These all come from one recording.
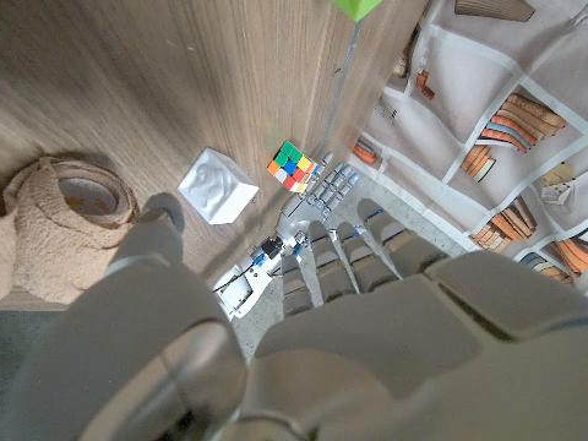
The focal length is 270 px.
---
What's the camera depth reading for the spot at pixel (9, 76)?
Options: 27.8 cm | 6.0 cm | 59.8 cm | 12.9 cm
12.9 cm
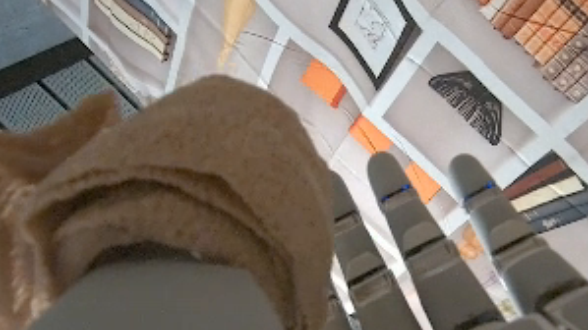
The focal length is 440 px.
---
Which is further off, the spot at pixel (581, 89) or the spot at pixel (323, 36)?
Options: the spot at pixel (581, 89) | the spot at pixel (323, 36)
the spot at pixel (323, 36)
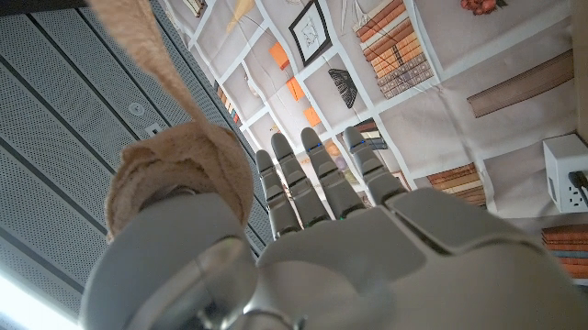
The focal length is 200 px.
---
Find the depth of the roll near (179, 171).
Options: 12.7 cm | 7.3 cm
7.3 cm
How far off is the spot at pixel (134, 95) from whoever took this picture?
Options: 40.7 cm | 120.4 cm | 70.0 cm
120.4 cm
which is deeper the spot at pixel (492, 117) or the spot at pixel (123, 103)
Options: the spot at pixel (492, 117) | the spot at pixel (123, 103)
the spot at pixel (123, 103)
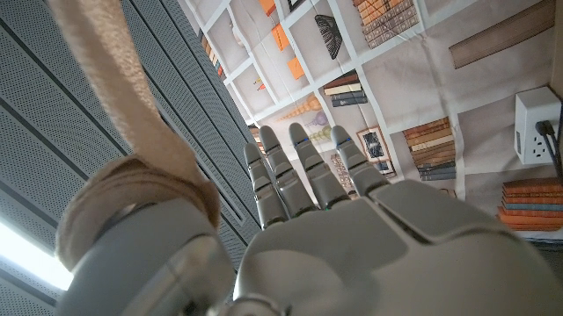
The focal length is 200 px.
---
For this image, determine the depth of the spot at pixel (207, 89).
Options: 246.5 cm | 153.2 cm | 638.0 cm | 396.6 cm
153.2 cm
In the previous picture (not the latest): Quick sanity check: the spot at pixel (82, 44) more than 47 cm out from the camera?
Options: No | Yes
Yes
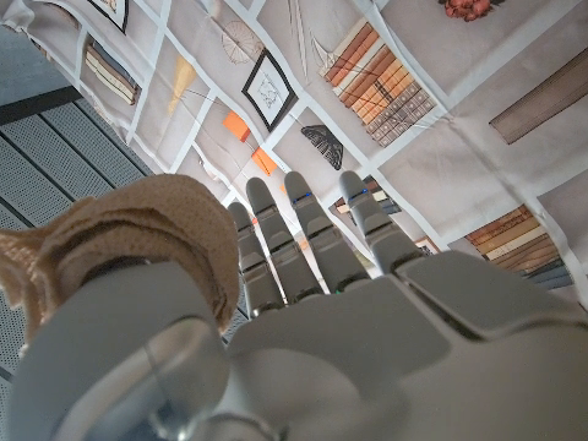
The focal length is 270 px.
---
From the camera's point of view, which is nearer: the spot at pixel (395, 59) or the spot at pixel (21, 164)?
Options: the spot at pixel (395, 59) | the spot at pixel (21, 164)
the spot at pixel (395, 59)
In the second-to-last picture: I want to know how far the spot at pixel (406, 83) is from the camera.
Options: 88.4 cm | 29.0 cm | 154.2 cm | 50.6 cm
50.6 cm
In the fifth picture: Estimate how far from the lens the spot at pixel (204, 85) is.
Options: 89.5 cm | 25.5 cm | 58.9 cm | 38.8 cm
58.9 cm
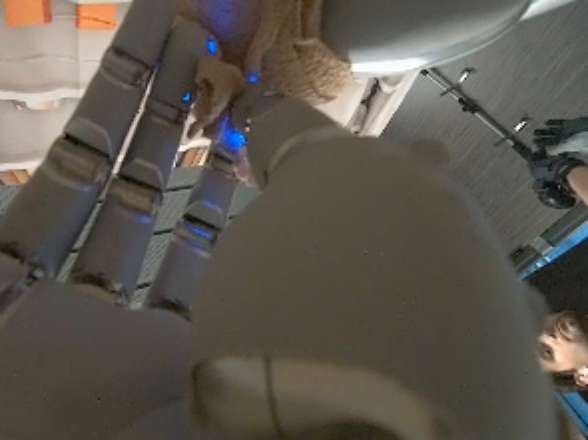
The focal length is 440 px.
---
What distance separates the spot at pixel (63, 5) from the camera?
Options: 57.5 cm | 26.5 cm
57.5 cm
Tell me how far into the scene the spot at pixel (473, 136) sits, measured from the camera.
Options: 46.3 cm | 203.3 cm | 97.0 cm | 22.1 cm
203.3 cm
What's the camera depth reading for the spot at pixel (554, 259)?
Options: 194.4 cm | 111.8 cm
194.4 cm
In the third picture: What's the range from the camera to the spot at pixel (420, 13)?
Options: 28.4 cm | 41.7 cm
41.7 cm
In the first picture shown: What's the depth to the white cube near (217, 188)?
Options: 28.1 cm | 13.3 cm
28.1 cm
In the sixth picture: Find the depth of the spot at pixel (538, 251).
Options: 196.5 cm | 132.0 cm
196.5 cm
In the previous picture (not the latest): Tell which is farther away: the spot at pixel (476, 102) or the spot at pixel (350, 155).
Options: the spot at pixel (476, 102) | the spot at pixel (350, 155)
the spot at pixel (350, 155)
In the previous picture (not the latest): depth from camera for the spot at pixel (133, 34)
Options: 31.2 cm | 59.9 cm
59.9 cm
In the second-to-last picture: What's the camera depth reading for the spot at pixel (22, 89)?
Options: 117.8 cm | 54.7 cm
117.8 cm
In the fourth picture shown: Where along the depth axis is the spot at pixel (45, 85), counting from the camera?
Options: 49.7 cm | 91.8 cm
91.8 cm
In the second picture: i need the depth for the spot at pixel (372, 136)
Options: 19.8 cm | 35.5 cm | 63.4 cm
63.4 cm
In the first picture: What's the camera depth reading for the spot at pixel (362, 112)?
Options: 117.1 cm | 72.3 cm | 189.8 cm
72.3 cm
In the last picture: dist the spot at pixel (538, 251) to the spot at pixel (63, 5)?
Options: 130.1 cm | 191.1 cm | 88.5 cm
191.1 cm
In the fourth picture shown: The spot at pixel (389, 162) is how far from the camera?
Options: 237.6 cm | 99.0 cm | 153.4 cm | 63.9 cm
63.9 cm
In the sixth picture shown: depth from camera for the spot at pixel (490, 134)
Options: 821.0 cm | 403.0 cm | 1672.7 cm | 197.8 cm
197.8 cm
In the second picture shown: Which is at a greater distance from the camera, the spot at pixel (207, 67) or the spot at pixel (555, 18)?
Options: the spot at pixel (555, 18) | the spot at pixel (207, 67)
the spot at pixel (207, 67)
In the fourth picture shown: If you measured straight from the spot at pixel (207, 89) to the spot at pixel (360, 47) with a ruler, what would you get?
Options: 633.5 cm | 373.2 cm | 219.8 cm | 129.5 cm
129.5 cm
